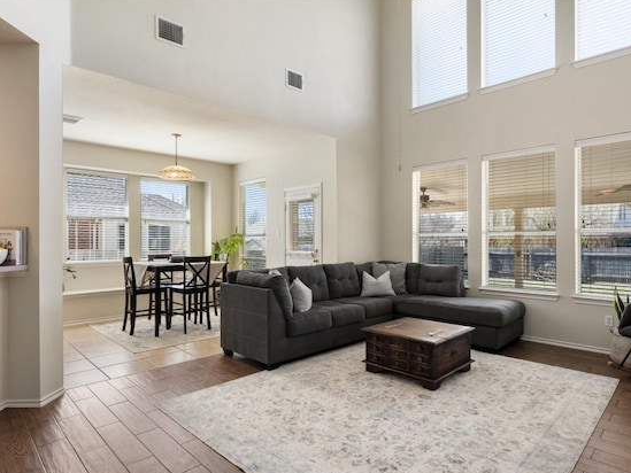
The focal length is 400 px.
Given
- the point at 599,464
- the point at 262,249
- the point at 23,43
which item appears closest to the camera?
the point at 599,464

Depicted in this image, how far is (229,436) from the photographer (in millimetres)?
2544

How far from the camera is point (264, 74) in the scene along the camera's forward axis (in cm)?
502

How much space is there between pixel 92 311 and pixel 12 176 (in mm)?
3561

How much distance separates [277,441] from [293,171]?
490 centimetres

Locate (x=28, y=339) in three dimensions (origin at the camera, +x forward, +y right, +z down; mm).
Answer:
(3126, -2187, 786)

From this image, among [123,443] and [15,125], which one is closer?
[123,443]

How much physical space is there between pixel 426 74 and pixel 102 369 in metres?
5.78

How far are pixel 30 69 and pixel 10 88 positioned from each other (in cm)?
22

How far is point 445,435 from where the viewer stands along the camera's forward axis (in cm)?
249

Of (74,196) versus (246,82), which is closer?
(246,82)

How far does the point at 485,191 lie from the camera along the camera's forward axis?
5.38m

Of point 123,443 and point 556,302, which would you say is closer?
point 123,443

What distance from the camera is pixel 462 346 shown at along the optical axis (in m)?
3.61

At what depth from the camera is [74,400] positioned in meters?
3.22

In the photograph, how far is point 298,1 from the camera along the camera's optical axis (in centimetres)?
539

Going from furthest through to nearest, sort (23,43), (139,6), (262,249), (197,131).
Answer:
(262,249) → (197,131) → (139,6) → (23,43)

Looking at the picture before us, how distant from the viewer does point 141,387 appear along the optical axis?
3.47 metres

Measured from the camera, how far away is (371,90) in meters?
6.52

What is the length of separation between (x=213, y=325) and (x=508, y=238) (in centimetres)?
432

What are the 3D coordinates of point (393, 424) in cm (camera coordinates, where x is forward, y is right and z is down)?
(266, 53, 126)

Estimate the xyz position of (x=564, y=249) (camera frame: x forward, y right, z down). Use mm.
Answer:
(4631, 2960, 157)

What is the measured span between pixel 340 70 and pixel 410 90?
1.16 meters
